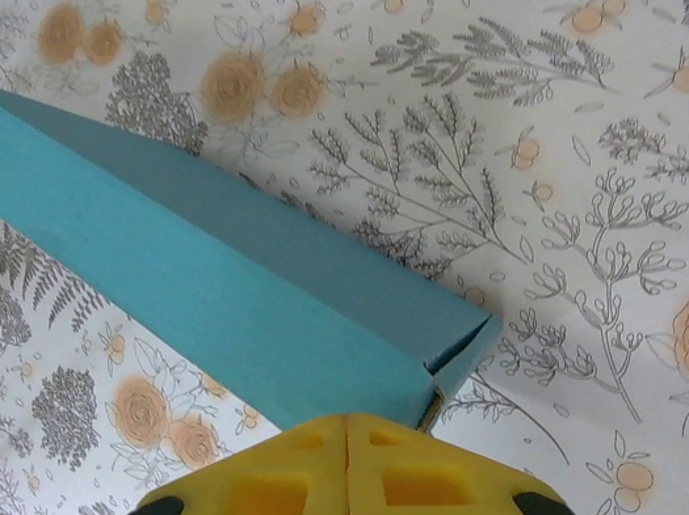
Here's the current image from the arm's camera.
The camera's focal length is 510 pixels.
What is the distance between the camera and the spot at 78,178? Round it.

around 15 centimetres

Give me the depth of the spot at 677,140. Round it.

around 20 centimetres

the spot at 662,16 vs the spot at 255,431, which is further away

the spot at 255,431

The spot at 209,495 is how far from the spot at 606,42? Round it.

around 23 centimetres

